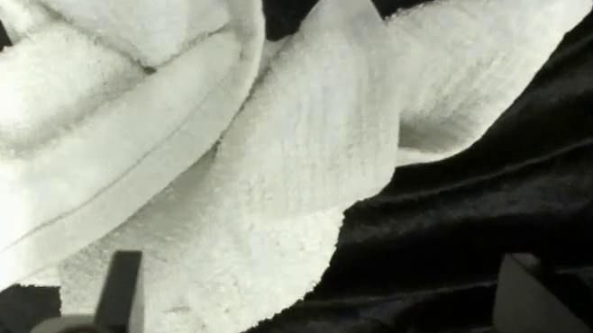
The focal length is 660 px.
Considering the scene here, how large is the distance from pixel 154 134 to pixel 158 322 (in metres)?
0.078

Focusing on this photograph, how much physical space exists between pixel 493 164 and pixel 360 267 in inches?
2.91

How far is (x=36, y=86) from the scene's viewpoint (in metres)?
0.232

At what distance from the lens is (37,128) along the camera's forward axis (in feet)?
0.777

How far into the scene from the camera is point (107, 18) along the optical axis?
0.710 ft

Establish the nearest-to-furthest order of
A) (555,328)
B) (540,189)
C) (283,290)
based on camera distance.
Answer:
(555,328), (283,290), (540,189)

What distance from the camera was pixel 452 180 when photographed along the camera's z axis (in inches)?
11.92

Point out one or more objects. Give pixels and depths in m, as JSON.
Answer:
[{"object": "crumpled white cloth", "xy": [123, 143], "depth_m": 0.233}]

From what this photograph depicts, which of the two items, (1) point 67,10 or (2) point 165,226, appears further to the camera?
(2) point 165,226

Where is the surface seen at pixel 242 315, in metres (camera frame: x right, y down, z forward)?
(-0.022, 0.062, 0.271)

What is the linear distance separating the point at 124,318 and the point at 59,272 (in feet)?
0.469

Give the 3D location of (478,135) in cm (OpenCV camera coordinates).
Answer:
(6.8, -1.2, 26.7)

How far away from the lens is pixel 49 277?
255 mm

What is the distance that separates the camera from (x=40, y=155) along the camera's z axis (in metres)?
0.235

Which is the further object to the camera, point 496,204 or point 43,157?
point 496,204

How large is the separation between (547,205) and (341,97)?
0.136 metres

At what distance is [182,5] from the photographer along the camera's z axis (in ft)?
0.714

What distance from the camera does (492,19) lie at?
26.2 centimetres
